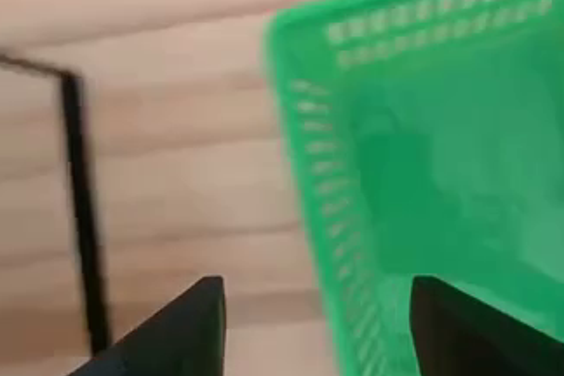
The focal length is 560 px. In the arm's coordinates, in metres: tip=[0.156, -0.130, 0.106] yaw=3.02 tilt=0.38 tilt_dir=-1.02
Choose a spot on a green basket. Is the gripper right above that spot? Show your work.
Green basket: pixel (491, 89)
Where the gripper would land: (375, 227)
Gap right in the picture ≈ 0.045 m
Gap up in the picture ≈ 0.055 m
Picture right, in the arm's axes = (cos(yaw), sin(yaw)) = (cos(3.02), sin(3.02)) = (-0.993, 0.121)
Picture up, in the arm's axes = (-sin(yaw), cos(yaw)) = (-0.121, -0.993)
Move = gap right × picture right + gap up × picture up = 0.045 × (-0.993, 0.121) + 0.055 × (-0.121, -0.993) = (-0.051, -0.049) m
New position = tip + move = (0.156, -0.130) + (-0.051, -0.049) = (0.105, -0.179) m
Length of the move = √((-0.051)² + (-0.049)²) = 0.071 m
Lined up (within 0.02 m)? 0.071 ≥ 0.02, so no
